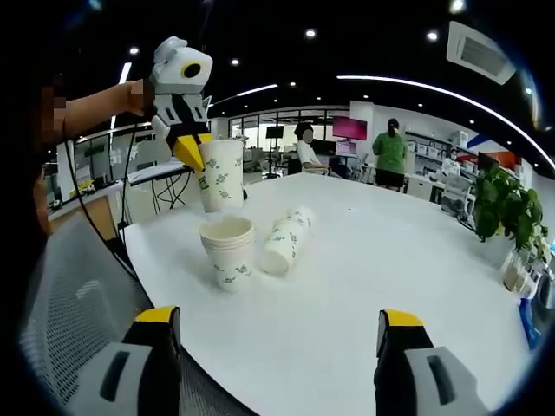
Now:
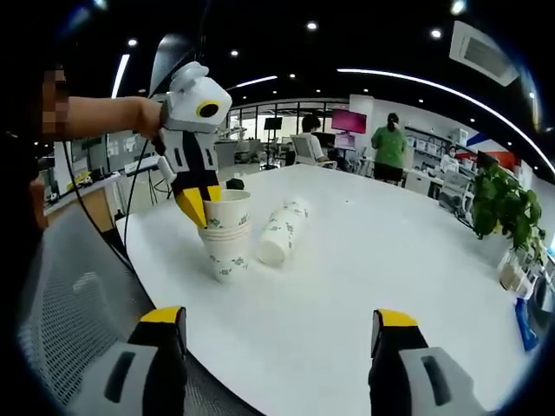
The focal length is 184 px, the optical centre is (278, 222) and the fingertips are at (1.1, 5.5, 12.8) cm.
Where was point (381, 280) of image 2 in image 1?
[385, 284]
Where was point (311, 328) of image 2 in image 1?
[315, 334]
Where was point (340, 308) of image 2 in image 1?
[344, 313]
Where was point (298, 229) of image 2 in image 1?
[301, 239]
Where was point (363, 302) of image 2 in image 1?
[367, 306]
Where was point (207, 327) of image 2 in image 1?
[209, 334]
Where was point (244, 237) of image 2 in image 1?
[248, 247]
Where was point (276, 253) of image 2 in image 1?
[280, 263]
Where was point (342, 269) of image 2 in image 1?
[346, 276]
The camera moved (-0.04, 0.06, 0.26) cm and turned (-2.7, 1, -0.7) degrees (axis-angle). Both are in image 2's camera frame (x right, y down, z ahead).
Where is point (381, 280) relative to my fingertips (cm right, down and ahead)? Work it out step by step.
In image 1: (385, 284)
Lens distortion: too large to triangulate
Depth by eye: about 26.9 cm
Right of the camera: about 17.9 cm
Down from the camera: about 10.0 cm
From the fingertips = (right, down, depth) - fingertips = (17.9, 10.0, 26.9) - (1.1, 5.5, 12.8) = (16.8, 4.5, 14.1) cm
Is that point where the fingertips would close? no
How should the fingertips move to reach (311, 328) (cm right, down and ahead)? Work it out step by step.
In image 1: (315, 334)
Lens distortion: too large to triangulate
Depth by eye: about 19.6 cm
Right of the camera: about 4.1 cm
Down from the camera: about 13.1 cm
From the fingertips = (right, down, depth) - fingertips = (4.1, 13.1, 19.6) - (1.1, 5.5, 12.8) = (3.0, 7.6, 6.8) cm
Is that point where the fingertips would close? no
